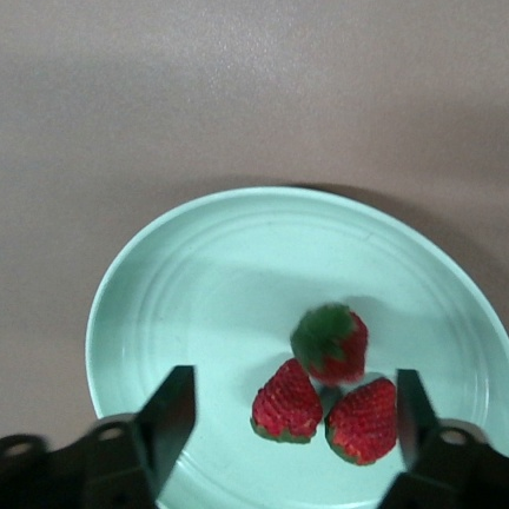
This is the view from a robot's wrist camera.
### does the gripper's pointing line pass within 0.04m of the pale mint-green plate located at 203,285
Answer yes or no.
No

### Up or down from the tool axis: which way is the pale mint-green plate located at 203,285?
Up

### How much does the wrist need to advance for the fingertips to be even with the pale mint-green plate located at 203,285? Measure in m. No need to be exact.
0.06m

